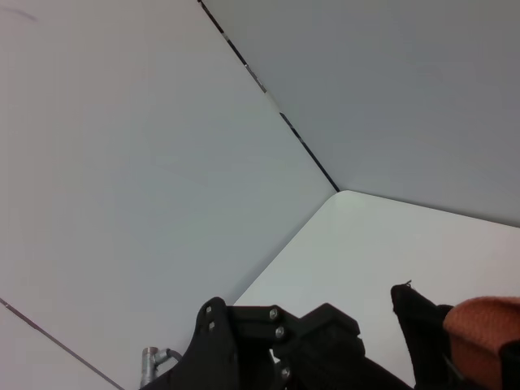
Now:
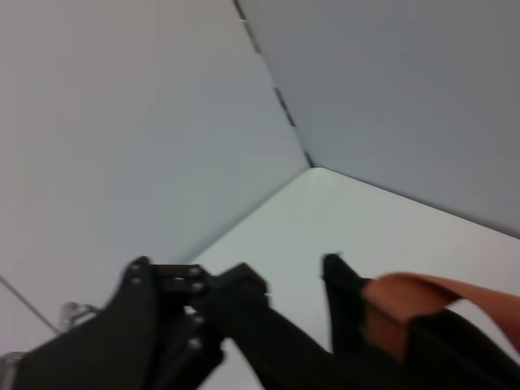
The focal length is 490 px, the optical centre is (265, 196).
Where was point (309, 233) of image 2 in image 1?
[344, 259]
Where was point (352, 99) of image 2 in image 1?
[361, 121]
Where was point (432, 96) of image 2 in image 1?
[437, 107]
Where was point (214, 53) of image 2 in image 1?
[223, 100]
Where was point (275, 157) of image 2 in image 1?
[300, 187]
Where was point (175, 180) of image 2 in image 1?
[206, 227]
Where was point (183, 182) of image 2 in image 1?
[213, 227]
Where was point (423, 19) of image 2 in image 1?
[412, 37]
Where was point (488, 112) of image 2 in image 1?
[495, 115]
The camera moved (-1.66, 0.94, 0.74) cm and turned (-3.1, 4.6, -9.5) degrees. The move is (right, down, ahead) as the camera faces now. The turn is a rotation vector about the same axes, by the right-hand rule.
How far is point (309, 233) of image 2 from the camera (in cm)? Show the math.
In image 1: (344, 259)
Lens distortion: small
Without the rotation = (344, 259) rotated by (3.1, -4.6, 9.5) degrees = (295, 241)
Parallax in x = 295 − 309 = -14 px
Pixels from centre = 295 − 265 = 30 px
Depth = (focal length × move right − pixels from centre × move ahead) / parallax = (490 × (-1.66) − 30 × 0.74) / (-14) = (-813.4 − 22.2) / (-14) = -835.6 / (-14) = 59.7 cm
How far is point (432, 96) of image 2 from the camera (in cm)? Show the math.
In image 1: (437, 107)
Lens distortion: small
Without the rotation = (437, 107) rotated by (3.1, -4.6, 9.5) degrees = (410, 108)
Parallax in x = 410 − 432 = -22 px
Pixels from centre = 410 − 265 = 145 px
Depth = (focal length × move right − pixels from centre × move ahead) / parallax = (490 × (-1.66) − 145 × 0.74) / (-22) = (-813.4 − 107.3) / (-22) = -920.7 / (-22) = 41.9 cm
